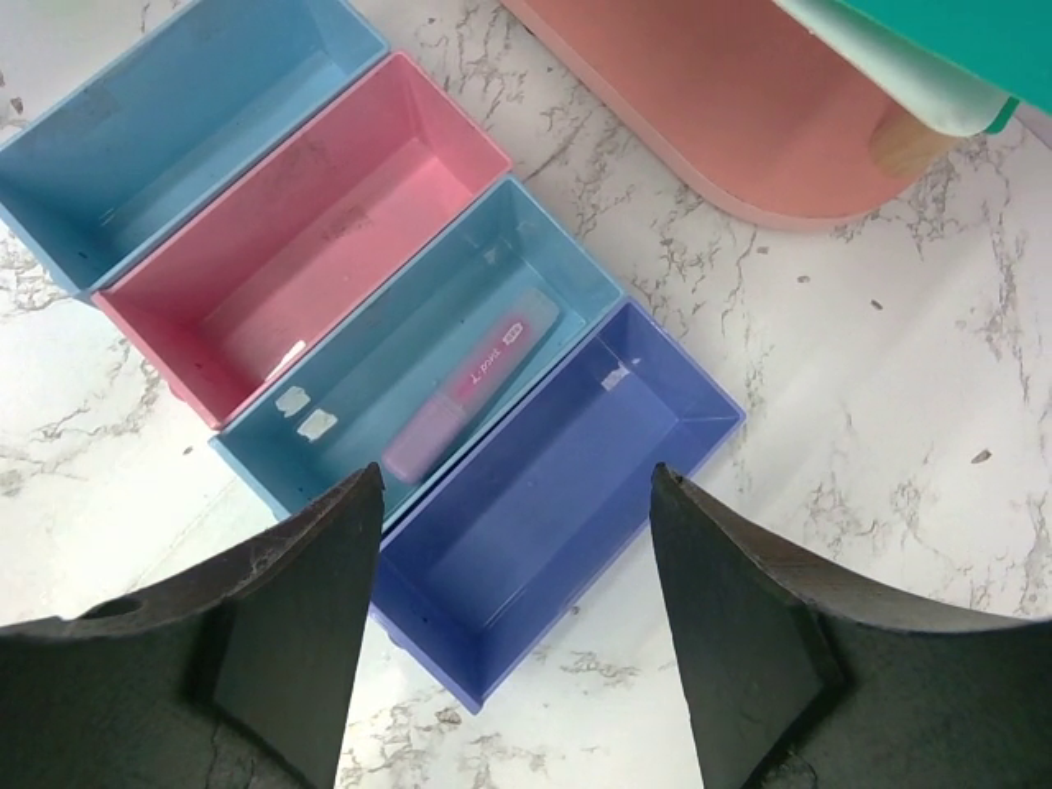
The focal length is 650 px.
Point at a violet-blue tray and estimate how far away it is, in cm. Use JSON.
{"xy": [543, 493], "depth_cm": 33.1}
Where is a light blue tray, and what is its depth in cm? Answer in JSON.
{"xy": [173, 115], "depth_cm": 31.4}
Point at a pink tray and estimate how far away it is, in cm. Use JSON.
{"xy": [313, 247], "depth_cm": 33.5}
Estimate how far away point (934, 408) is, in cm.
36.0
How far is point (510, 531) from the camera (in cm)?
32.8
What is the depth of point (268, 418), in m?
0.279
